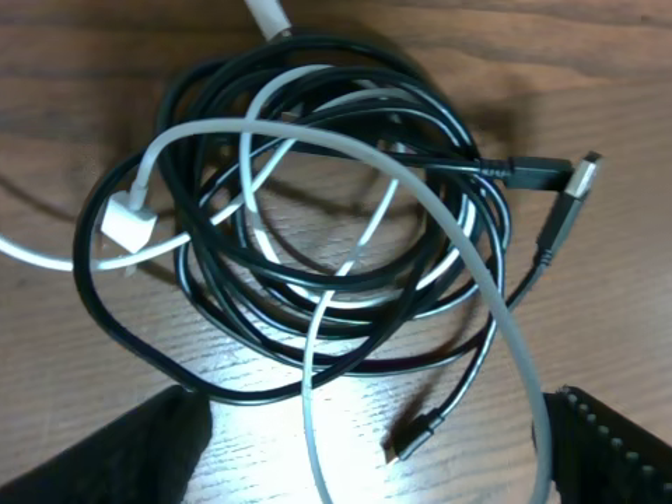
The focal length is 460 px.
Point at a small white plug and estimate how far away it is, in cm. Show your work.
Location: (128, 224)
Edge pixels: (107, 207), (150, 237)
Size in pixels = sqrt((150 - 107)^2 + (237 - 207)^2) = 52 px
Real size ≈ 1.6 cm
Distance from the camera = focal length * real size / size in pixels = 460 * 1.6 / 52 = 14.2 cm
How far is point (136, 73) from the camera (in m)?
0.141
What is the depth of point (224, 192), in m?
0.152
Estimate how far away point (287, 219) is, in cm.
16.4
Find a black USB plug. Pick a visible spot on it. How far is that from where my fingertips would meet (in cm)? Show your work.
Where the fingertips would meet: at (370, 413), depth ≈ 9.5 cm
Black USB plug: at (573, 196), depth ≈ 15.9 cm
Forward = object depth - fingertip depth = 15.9 - 9.5 = 6.4 cm
Right of the fingertips ≈ 7.0 cm
Down from the fingertips ≈ -5.3 cm
Straight-line distance = sqrt(forward^2 + right^2 + down^2) = sqrt(6.4^2 + 7.0^2 + (-5.3)^2) = 10.9 cm
